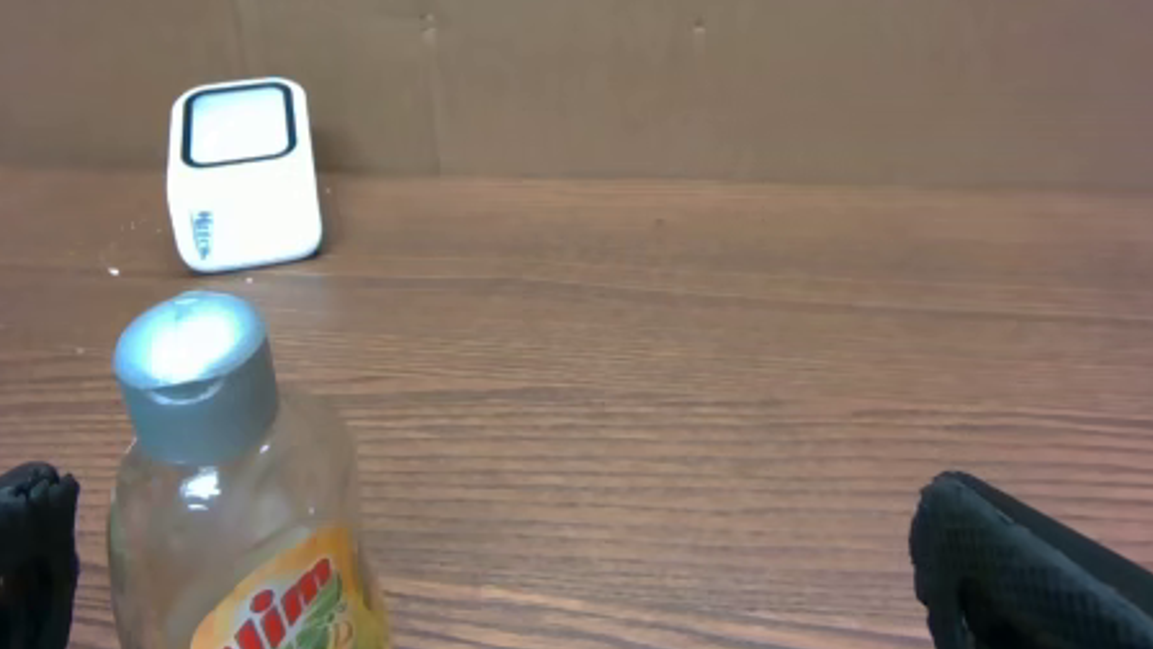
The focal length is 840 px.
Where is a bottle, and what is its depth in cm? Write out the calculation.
Pixel: (245, 593)
Opposite edges: (117, 481), (353, 481)
Size in pixels = 353 - 117 = 236 px
Actual size: about 5.3 cm
Depth = focal length * actual size / size in pixels = 840 * 5.3 / 236 = 18.9 cm
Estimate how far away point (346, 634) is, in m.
0.210
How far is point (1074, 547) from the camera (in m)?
0.073
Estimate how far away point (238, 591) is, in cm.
18.1
